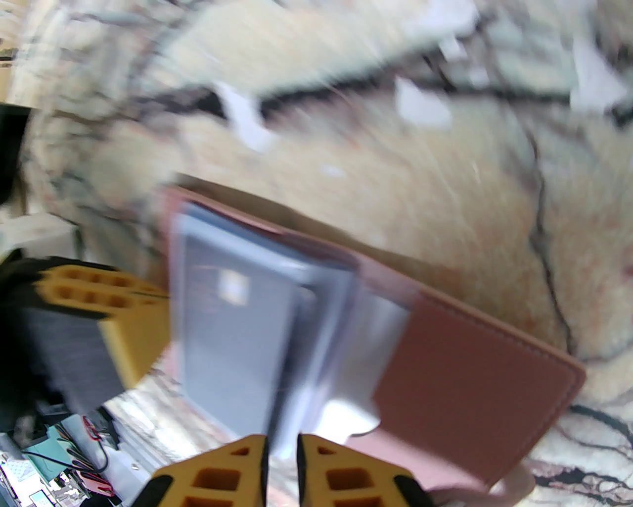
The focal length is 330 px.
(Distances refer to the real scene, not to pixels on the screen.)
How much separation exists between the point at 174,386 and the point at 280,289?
0.119 metres

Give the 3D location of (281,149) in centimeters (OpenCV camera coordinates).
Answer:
(-0.1, -3.3, 9.9)

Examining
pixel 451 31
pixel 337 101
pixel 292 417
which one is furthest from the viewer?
pixel 292 417

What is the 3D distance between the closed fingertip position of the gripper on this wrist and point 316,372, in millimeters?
19

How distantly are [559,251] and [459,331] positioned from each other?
36mm

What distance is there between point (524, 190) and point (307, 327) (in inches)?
2.84

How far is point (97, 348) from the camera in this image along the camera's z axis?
106 mm

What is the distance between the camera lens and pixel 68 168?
0.188 meters

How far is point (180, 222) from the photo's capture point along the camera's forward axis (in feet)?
0.372

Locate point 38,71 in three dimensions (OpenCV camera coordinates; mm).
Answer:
(-244, -182, 211)

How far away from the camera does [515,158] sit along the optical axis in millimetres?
64

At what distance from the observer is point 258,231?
0.102m

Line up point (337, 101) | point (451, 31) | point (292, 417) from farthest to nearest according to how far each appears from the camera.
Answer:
point (292, 417), point (337, 101), point (451, 31)

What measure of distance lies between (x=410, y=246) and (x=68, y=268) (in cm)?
14.0

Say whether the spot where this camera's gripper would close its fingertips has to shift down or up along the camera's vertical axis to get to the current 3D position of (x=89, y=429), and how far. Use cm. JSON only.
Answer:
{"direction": "down", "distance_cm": 15.9}

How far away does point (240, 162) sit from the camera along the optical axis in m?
0.109

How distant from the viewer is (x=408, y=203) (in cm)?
8.3

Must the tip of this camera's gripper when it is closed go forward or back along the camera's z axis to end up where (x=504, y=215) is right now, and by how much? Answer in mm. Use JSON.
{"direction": "back", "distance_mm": 21}

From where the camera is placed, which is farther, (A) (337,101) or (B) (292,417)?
(B) (292,417)

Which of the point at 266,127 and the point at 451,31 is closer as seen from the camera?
the point at 451,31

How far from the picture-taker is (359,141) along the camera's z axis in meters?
0.086

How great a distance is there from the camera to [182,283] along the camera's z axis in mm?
121

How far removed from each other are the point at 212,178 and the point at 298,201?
0.120 feet

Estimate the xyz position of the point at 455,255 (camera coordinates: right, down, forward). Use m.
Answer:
(0.045, 0.000, 0.079)

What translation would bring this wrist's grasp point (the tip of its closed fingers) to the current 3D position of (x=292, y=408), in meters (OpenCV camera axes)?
(0.000, 0.005, 0.020)

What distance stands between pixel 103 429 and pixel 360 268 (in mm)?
328

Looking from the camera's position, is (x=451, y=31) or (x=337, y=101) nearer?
(x=451, y=31)
